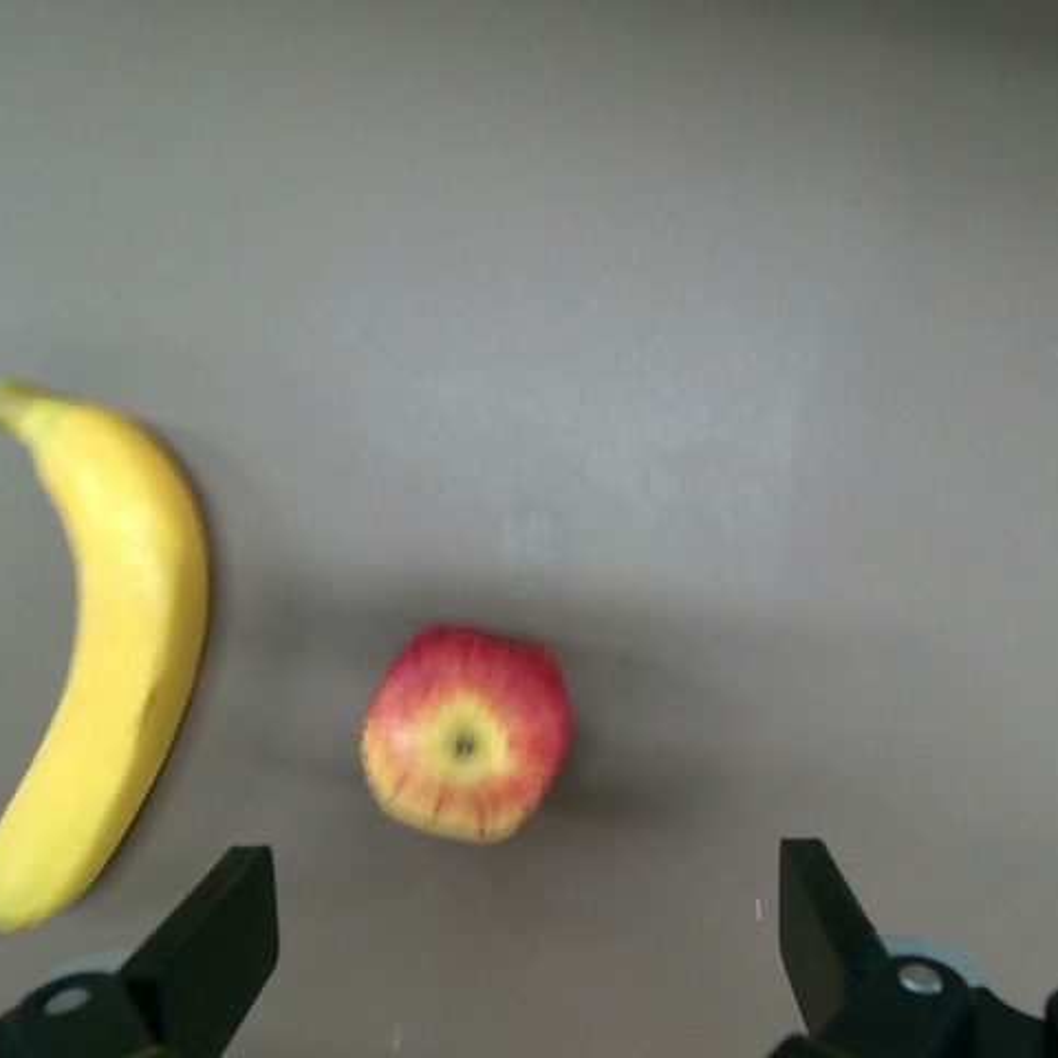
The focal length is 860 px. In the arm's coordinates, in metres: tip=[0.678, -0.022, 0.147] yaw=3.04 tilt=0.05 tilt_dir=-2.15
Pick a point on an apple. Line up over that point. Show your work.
Apple: pixel (470, 721)
Where the gripper would land: (547, 723)
Gap right in the picture ≈ -0.023 m
Gap up in the picture ≈ 0.002 m
Picture right, in the arm's axes = (cos(yaw), sin(yaw)) = (cos(3.04), sin(3.04)) = (-0.995, 0.101)
Picture up, in the arm's axes = (-sin(yaw), cos(yaw)) = (-0.101, -0.995)
Move = gap right × picture right + gap up × picture up = -0.023 × (-0.995, 0.101) + 0.002 × (-0.101, -0.995) = (0.023, -0.004) m
Goal = tip + move = (0.678, -0.022) + (0.023, -0.004) = (0.701, -0.026) m
Distance to move = √(0.023² + (-0.004)²) = 0.023 m
Already lined up (within 0.02 m)? 0.023 ≥ 0.02, so no
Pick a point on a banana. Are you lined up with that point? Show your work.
Banana: pixel (122, 494)
Where the gripper would land: (547, 723)
Gap right in the picture ≈ -0.143 m
Gap up in the picture ≈ 0.074 m
Picture right, in the arm's axes = (cos(yaw), sin(yaw)) = (cos(3.04), sin(3.04)) = (-0.995, 0.101)
Picture up, in the arm's axes = (-sin(yaw), cos(yaw)) = (-0.101, -0.995)
Move = gap right × picture right + gap up × picture up = -0.143 × (-0.995, 0.101) + 0.074 × (-0.101, -0.995) = (0.135, -0.088) m
Goal = tip + move = (0.678, -0.022) + (0.135, -0.088) = (0.813, -0.110) m
Distance to move = √(0.135² + (-0.088)²) = 0.161 m
Lined up (within 0.02 m)? 0.161 ≥ 0.02, so no
